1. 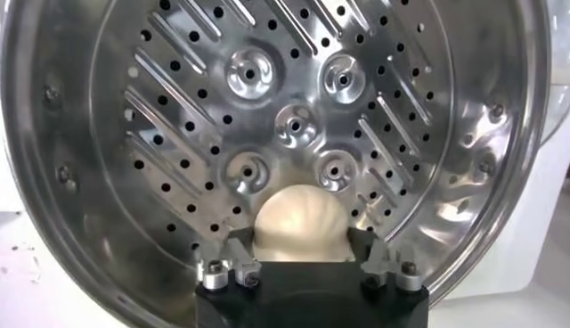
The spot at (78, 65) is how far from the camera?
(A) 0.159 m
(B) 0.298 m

(A)

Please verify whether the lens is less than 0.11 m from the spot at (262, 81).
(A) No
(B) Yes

(A)

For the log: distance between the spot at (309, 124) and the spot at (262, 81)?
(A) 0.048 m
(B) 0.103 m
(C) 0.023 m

(A)

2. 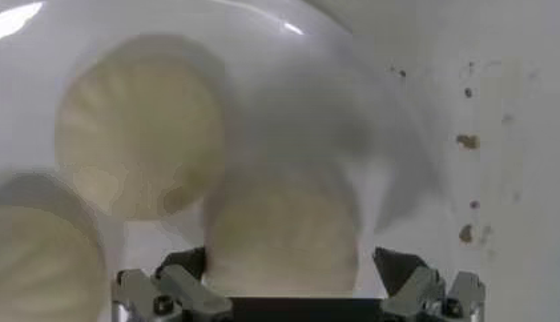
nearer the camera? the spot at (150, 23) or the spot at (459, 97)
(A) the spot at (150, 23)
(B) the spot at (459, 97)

(A)

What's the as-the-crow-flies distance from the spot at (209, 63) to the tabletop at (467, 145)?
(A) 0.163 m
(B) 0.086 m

(A)

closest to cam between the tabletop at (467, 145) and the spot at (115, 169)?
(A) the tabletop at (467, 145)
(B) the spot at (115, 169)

(B)

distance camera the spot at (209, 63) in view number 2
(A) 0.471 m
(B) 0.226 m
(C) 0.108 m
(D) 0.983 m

(B)

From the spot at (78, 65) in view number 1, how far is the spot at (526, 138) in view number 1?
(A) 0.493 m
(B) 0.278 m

(B)

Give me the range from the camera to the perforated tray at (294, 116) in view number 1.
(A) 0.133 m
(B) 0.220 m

(B)

